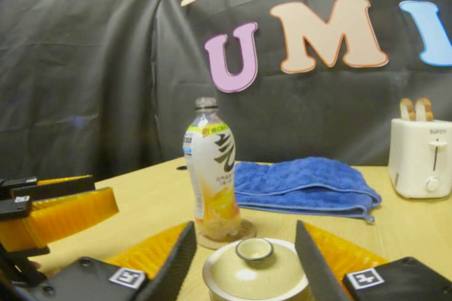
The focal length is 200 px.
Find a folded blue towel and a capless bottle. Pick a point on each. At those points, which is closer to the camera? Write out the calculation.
Folded blue towel: at (303, 187), depth: about 34.9 cm
Capless bottle: at (214, 171), depth: about 23.0 cm
Compare the depths: 23.0 < 34.9
Closer to the camera: capless bottle
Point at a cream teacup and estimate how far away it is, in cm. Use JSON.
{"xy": [256, 282], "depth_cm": 11.7}
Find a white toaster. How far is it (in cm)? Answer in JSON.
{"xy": [424, 157], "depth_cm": 26.3}
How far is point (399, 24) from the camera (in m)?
0.402
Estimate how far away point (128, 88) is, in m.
0.822
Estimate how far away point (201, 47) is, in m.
0.806
